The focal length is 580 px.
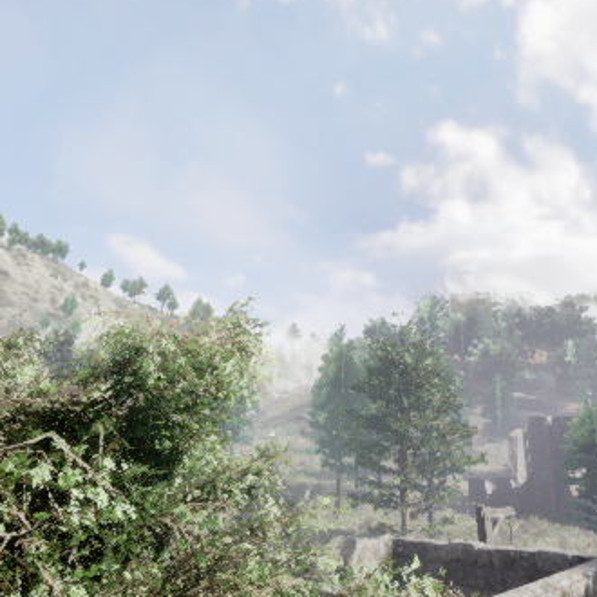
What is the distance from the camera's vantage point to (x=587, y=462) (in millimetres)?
28628

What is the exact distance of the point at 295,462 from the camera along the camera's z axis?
63.1 meters

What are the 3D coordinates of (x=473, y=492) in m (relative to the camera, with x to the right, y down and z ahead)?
(12.52, 13.15, 42.90)

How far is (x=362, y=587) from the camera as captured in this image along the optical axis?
5.04 metres

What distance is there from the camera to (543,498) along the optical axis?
39.8 m

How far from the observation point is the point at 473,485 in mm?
43005

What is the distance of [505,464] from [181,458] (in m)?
60.2

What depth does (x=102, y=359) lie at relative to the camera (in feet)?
15.6

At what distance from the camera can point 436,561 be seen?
14841 millimetres

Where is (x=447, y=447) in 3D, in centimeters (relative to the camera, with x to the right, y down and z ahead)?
(658, 615, 2604)

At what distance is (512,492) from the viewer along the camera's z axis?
41409 millimetres

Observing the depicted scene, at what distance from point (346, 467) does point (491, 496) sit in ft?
33.6

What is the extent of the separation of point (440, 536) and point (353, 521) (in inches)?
222

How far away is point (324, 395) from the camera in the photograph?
44.0 m

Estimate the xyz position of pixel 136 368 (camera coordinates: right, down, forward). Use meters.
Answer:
(-1.12, 0.44, 4.40)
